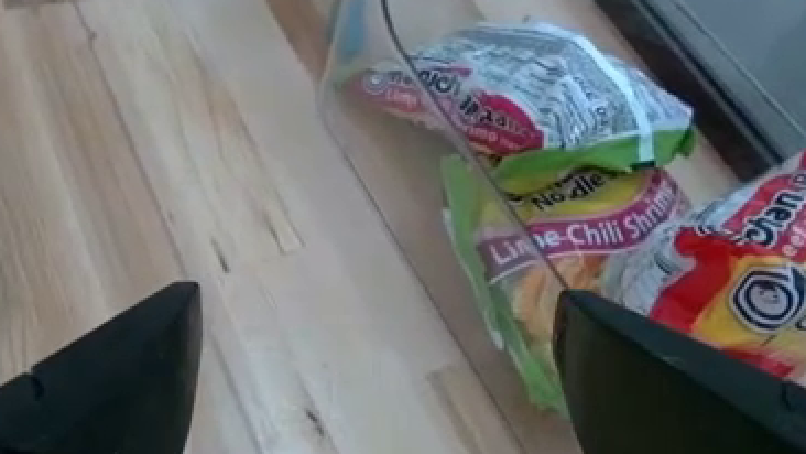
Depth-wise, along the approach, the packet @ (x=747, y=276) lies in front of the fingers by 4.1in.
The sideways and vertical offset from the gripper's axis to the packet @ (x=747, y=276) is 4.9in to the right and 1.8in down.
